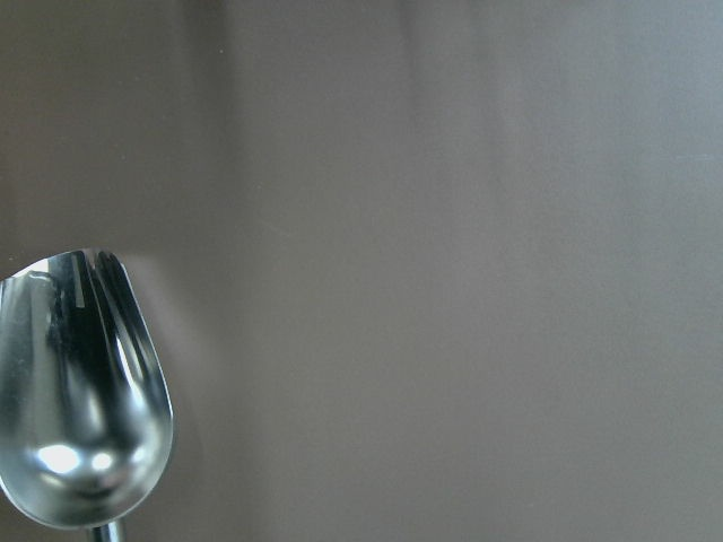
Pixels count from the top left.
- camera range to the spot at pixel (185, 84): 30.4 cm
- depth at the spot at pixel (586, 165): 31.9 cm
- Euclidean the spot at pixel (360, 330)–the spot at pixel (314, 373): 3.9 cm
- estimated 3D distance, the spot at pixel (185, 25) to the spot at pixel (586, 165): 25.2 cm
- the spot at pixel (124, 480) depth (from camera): 29.3 cm
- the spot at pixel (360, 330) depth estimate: 32.0 cm
